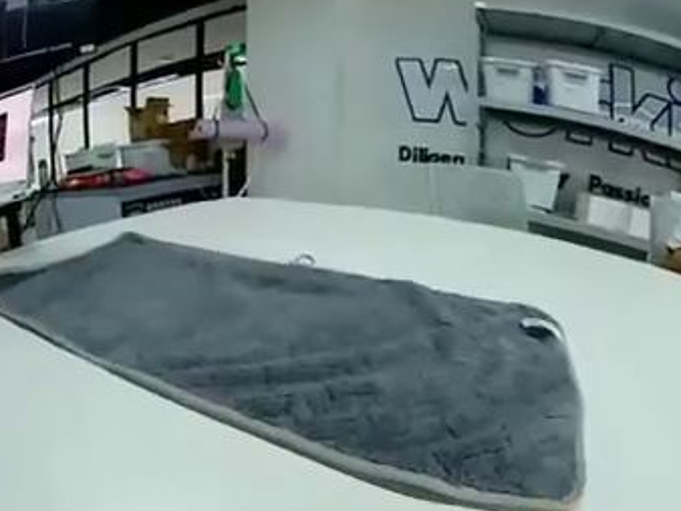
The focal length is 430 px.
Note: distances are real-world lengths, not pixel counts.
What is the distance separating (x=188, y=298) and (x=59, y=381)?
176 mm

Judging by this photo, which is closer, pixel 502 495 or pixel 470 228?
pixel 502 495

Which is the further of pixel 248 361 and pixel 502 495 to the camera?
pixel 248 361

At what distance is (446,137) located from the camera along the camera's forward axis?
2.73 m

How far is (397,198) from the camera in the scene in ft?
9.58

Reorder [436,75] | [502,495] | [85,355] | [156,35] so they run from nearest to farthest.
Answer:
[502,495] → [85,355] → [436,75] → [156,35]

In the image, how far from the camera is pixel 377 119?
283.7 cm

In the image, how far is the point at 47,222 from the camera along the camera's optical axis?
2.59 m

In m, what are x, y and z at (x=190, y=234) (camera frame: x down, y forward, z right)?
(-0.050, 0.836, -0.306)

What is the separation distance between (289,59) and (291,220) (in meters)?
2.30

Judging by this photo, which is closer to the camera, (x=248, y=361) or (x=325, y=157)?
(x=248, y=361)

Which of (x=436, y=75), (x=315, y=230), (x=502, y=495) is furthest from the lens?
(x=436, y=75)

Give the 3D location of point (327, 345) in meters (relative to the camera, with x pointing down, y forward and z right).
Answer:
(0.076, 0.352, -0.011)

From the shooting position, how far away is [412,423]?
0.25 metres

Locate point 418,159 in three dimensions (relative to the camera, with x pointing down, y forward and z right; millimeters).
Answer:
(-664, 2827, 535)

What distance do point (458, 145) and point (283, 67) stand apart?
1348mm

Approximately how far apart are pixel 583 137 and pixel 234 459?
285.4 cm

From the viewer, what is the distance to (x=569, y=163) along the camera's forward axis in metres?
2.43

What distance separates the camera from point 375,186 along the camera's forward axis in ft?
9.66

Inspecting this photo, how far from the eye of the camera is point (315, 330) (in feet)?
1.23

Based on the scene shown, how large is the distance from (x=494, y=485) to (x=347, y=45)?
9.975 feet

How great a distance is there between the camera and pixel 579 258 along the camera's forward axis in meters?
0.85

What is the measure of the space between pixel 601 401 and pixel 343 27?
3.00m
